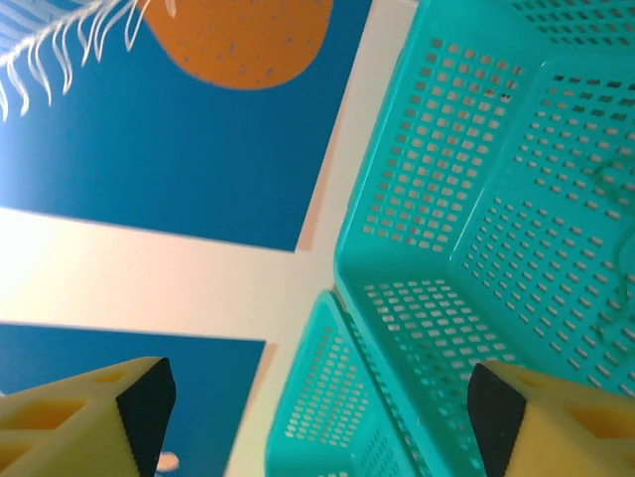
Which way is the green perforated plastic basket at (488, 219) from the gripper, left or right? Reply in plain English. For alignment with the green perforated plastic basket at (488, 219), the direction of travel is right.
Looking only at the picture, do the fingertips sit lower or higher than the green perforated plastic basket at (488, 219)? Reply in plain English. In the picture, the fingertips appear lower than the green perforated plastic basket at (488, 219).
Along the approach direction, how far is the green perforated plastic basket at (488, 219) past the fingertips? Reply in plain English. Moving straight along its axis, the tool tip reaches the level of the green perforated plastic basket at (488, 219) after 0.233 m.
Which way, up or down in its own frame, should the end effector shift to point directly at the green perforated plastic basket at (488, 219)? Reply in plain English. In the end effector's frame, the vertical direction toward the green perforated plastic basket at (488, 219) is down.
